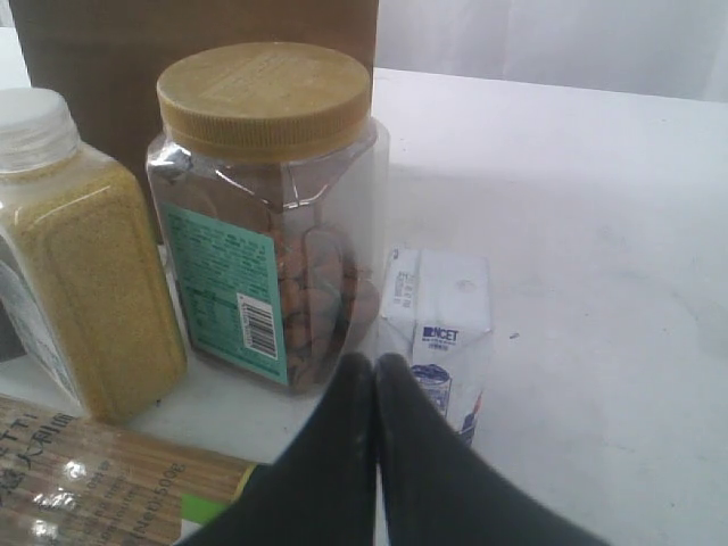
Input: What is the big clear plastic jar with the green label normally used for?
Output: storing food
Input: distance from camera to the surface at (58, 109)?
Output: 23 cm
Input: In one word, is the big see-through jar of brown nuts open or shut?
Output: Shut
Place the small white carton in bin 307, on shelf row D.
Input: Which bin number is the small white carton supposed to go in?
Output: bin 307
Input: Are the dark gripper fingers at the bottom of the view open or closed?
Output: The gripper is closed.
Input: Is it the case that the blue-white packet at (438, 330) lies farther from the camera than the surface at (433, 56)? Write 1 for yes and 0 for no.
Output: 0
